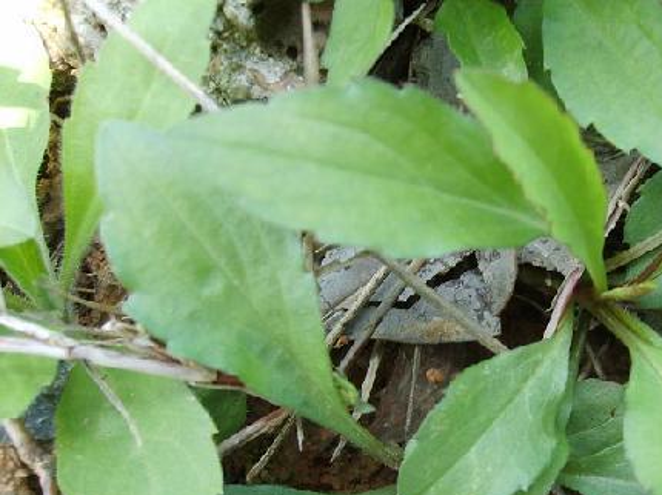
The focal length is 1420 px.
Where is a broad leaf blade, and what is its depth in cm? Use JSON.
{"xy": [364, 169], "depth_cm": 20.4}
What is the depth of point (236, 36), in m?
0.253
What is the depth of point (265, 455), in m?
0.244
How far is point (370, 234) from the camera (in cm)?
20.2
